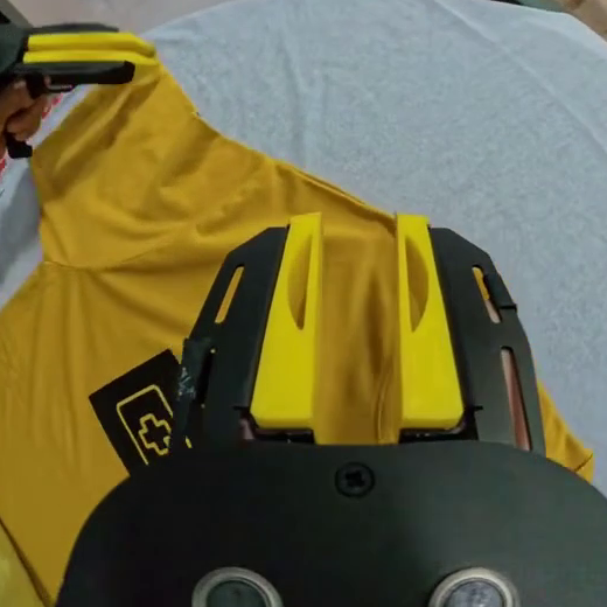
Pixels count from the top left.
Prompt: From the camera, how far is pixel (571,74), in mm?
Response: Pixel (571,74) sits about 154 millimetres away.

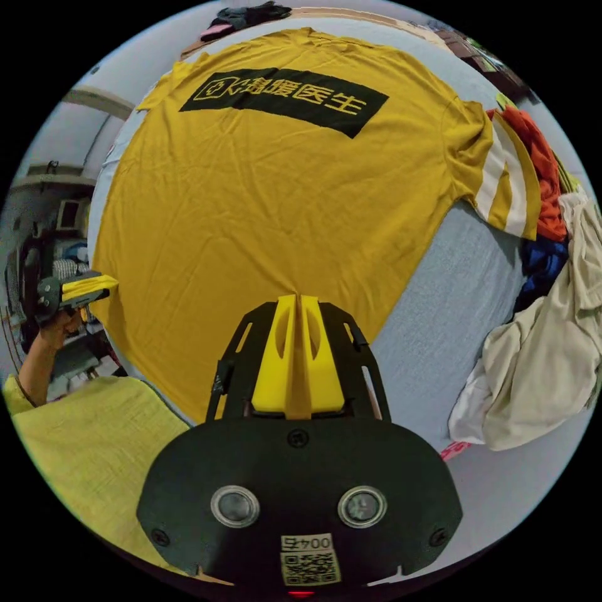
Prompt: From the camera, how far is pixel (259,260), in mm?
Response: Pixel (259,260) sits about 180 millimetres away.

